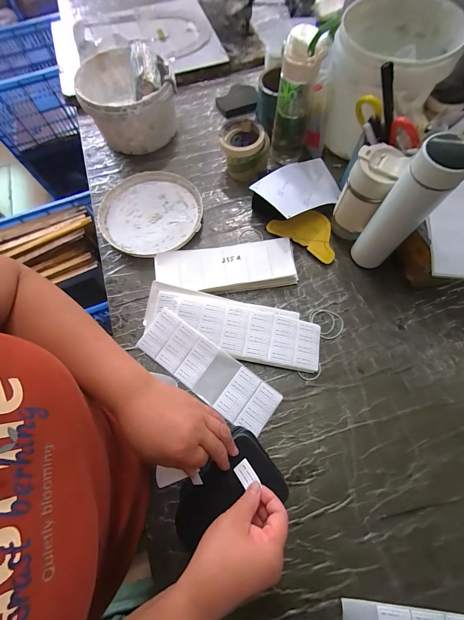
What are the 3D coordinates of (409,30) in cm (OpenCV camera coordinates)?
(33.3, -52.3, 49.5)

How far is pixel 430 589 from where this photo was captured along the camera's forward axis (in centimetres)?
34.2

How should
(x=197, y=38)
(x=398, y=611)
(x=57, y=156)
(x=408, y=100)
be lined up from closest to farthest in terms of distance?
(x=398, y=611) → (x=408, y=100) → (x=197, y=38) → (x=57, y=156)

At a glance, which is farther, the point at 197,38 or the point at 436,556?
the point at 197,38

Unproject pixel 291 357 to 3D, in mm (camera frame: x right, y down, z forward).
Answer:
(101, 80, 445)

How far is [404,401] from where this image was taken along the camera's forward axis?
427 millimetres

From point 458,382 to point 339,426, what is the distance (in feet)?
0.69

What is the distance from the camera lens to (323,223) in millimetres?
538

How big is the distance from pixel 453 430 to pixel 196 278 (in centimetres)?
48.3

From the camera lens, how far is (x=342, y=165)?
0.60 metres

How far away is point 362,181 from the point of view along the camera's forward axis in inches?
16.52

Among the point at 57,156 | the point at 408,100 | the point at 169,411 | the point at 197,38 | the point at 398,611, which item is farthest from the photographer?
the point at 57,156

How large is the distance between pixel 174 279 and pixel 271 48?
57.4cm

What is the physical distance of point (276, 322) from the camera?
46.1 centimetres

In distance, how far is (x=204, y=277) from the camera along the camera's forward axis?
494 millimetres

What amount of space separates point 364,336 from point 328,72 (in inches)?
18.85

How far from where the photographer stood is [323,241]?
52.3cm

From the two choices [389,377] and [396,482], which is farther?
[389,377]

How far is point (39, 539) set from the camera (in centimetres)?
16.8

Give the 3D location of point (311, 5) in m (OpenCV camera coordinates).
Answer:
(0.231, -0.885, 0.769)

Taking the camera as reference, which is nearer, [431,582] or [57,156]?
[431,582]

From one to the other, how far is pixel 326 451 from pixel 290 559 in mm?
145

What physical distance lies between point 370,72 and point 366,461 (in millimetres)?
633
